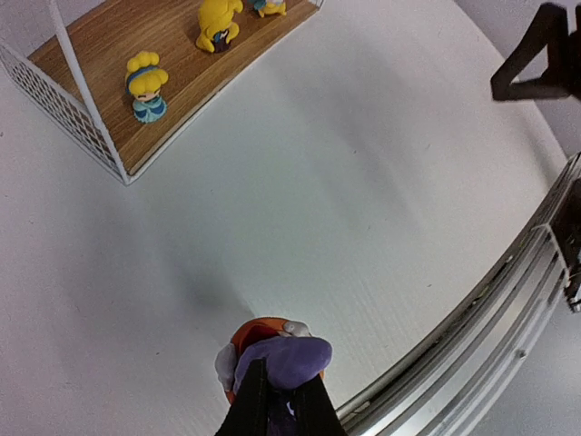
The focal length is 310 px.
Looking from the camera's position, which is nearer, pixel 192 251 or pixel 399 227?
pixel 192 251

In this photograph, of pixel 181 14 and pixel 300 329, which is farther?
pixel 181 14

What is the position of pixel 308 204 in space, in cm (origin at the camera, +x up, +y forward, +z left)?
(0.6, 24.3, -2.1)

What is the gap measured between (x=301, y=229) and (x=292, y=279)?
39mm

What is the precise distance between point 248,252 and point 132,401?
5.44 inches

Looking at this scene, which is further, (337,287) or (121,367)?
(337,287)

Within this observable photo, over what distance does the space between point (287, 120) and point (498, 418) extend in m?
0.365

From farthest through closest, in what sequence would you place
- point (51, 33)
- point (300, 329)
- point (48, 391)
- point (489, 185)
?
point (489, 185)
point (51, 33)
point (48, 391)
point (300, 329)

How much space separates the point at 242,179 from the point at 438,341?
219mm

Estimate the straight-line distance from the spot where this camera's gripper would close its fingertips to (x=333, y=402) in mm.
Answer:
145

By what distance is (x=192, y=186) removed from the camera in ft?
0.738

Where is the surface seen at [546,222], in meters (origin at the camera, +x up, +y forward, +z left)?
(-0.014, 0.317, -0.364)

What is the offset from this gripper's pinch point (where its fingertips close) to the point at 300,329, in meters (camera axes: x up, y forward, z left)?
(0.002, 0.037, -0.009)

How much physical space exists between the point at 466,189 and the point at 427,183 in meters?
0.059

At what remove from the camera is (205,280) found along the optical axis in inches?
8.16

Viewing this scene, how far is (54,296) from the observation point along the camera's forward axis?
0.175m

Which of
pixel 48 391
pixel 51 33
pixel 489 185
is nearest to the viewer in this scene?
pixel 48 391

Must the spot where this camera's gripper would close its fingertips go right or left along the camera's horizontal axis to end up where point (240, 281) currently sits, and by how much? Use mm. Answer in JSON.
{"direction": "left", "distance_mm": 29}

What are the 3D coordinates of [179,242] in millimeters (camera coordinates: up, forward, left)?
(-21, 210, 73)

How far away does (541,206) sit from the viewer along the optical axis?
0.337 m

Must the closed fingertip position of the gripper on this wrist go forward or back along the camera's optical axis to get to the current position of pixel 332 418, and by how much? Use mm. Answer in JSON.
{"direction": "back", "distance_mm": 33}

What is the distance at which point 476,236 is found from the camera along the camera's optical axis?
0.923 ft

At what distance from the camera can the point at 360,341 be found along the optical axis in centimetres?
22.0

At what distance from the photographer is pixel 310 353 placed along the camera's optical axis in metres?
0.081

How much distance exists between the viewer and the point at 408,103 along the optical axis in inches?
12.29

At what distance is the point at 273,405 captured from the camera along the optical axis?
0.078m

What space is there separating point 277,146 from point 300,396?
0.687ft
